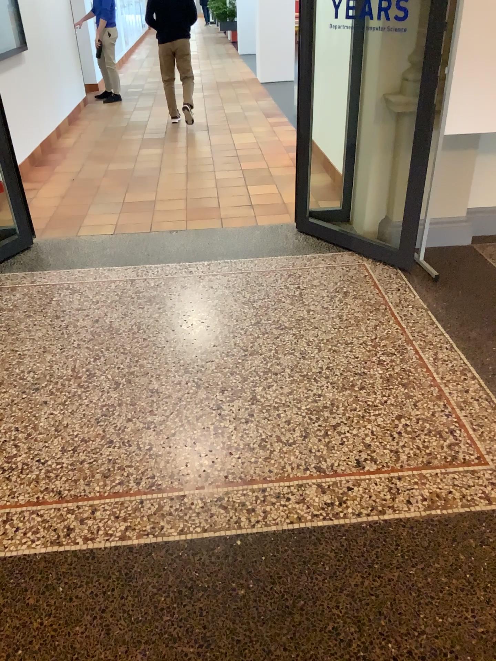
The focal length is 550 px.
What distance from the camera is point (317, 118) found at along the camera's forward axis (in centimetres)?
450

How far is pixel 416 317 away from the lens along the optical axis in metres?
2.76

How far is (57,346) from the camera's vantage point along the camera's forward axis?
2625 mm

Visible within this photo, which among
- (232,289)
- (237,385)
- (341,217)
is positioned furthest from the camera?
(341,217)

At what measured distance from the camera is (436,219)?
344 cm

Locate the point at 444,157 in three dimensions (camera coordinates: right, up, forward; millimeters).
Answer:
(1172, 985, 3264)

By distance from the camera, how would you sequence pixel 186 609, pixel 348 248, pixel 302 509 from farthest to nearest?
pixel 348 248 > pixel 302 509 > pixel 186 609

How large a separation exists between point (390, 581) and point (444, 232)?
8.13ft

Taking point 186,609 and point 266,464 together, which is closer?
point 186,609

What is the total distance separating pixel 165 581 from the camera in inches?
61.1

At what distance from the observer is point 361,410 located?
2166 millimetres

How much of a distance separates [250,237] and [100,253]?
0.99 meters

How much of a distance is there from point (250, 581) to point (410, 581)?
447mm

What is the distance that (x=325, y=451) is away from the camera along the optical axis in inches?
77.9

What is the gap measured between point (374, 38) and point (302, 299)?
1469 millimetres

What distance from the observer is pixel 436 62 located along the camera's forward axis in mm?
2611

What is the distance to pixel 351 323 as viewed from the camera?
2738 mm

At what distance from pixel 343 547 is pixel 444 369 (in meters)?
1.05

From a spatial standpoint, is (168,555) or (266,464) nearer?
(168,555)

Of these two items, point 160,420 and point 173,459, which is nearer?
point 173,459

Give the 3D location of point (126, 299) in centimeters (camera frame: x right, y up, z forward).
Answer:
(-66, 13, 302)

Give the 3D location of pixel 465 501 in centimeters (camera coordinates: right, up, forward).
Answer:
(70, -57, 177)

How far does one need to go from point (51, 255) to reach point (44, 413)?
5.33 ft
